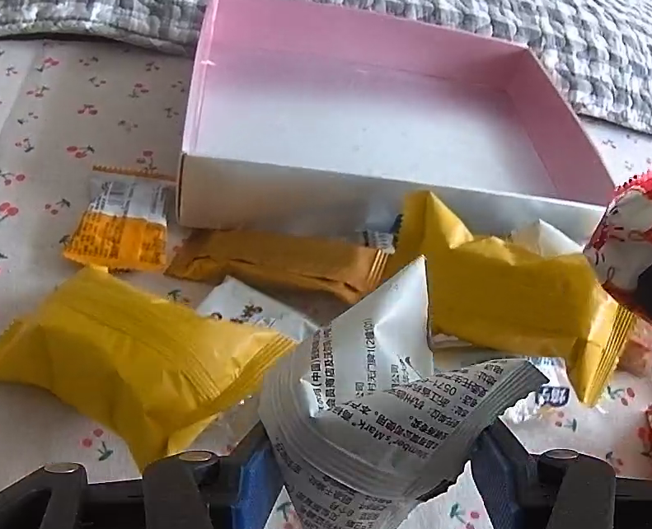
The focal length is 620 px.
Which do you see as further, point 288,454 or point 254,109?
point 254,109

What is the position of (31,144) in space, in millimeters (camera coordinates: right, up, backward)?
(-176, 71, -333)

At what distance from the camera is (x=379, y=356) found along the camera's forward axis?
0.418 ft

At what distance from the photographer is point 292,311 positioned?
26.2cm

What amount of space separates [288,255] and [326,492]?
0.568ft

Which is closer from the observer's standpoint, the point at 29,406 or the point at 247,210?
the point at 29,406

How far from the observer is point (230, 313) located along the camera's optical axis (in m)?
0.258

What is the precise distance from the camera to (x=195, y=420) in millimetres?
186

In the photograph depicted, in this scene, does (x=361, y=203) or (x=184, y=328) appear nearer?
(x=184, y=328)

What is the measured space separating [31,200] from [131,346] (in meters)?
0.157

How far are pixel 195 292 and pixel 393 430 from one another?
0.184 m

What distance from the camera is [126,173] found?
32.4 centimetres

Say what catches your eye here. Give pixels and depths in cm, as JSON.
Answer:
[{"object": "white snack packet", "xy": [382, 412], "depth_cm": 12.1}, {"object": "open pink box", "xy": [374, 124], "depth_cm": 40.4}, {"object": "orange bar", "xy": [283, 264], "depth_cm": 28.2}]

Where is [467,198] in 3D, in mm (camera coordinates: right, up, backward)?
(71, 33, -305)

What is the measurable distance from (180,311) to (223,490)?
11.5cm

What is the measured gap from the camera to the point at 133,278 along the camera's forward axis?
0.283 metres

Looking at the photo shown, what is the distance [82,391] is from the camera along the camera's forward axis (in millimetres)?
207

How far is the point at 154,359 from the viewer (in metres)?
0.190
